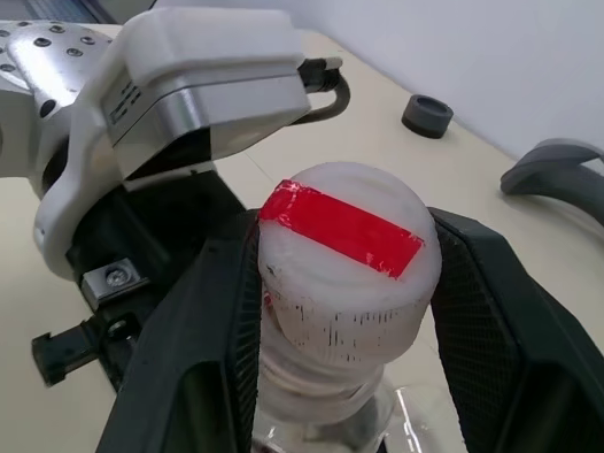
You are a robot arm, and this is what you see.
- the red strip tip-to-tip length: 2.9 cm
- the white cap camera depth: 7.6 cm
